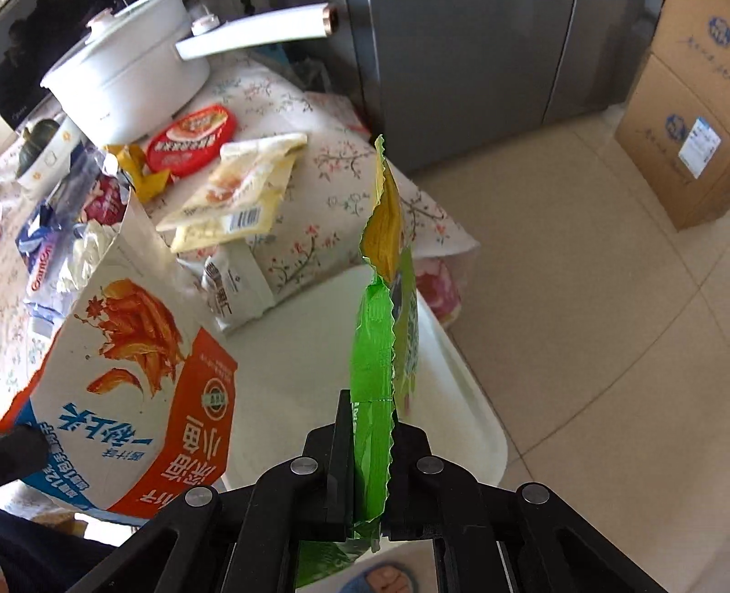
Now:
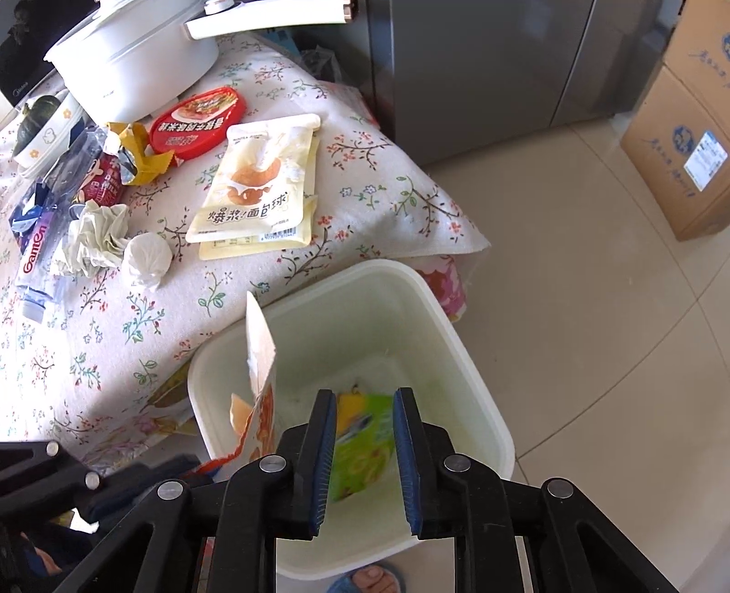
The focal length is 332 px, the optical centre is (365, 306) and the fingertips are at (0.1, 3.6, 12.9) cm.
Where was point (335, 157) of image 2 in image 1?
[321, 168]
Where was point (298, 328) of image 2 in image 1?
[294, 333]
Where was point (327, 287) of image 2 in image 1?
[318, 294]
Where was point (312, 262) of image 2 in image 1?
[302, 270]
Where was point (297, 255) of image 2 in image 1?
[287, 264]
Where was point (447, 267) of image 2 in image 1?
[438, 269]
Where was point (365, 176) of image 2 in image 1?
[350, 185]
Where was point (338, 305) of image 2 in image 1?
[331, 310]
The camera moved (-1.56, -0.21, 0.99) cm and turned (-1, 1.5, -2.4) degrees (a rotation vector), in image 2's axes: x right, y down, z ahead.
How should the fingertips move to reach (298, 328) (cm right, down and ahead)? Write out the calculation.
Match in image 1: (294, 333)
Lens distortion: small
Corrected for the turn = (294, 333) rotated by (1, -1.5, 2.4) degrees = (284, 324)
Shift in x = 284 - 298 = -14 px
Pixels from centre = 284 - 365 = -81 px
Depth = (focal length * move right - pixels from centre * move ahead) / shift = (332 * (-1.56) - (-81) * 0.99) / (-14) = (-517.92 - (-80.19)) / (-14) = -437.73 / (-14) = 31.3 cm
Right of the camera = (x - centre x) * depth / focal length = (298 - 365) * 31.3 / 332 = -6.3 cm
Down from the camera = (y - centre y) * depth / focal length = (328 - 306) * 31.3 / 332 = 2.1 cm
From the fingertips = (right, down, depth) - fingertips = (-6.3, 2.1, 31.3) - (0.1, 3.6, 12.9) = (-6.4, -1.5, 18.4) cm
If I closed now, would that point be between the fingertips? no
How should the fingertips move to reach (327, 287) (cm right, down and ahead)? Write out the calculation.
Match in image 1: (318, 294)
Lens distortion: small
Corrected for the turn = (318, 294) rotated by (1, -1.5, 2.4) degrees = (310, 286)
Shift in x = 310 - 327 = -17 px
Pixels from centre = 310 - 365 = -55 px
Depth = (focal length * move right - pixels from centre * move ahead) / shift = (332 * (-1.56) - (-55) * 0.99) / (-17) = (-517.92 - (-54.45)) / (-17) = -463.47 / (-17) = 27.3 cm
Right of the camera = (x - centre x) * depth / focal length = (327 - 365) * 27.3 / 332 = -3.1 cm
Down from the camera = (y - centre y) * depth / focal length = (287 - 306) * 27.3 / 332 = -1.6 cm
From the fingertips = (right, down, depth) - fingertips = (-3.1, -1.6, 27.3) - (0.1, 3.6, 12.9) = (-3.2, -5.2, 14.4) cm
If I closed now, would that point be between the fingertips? no
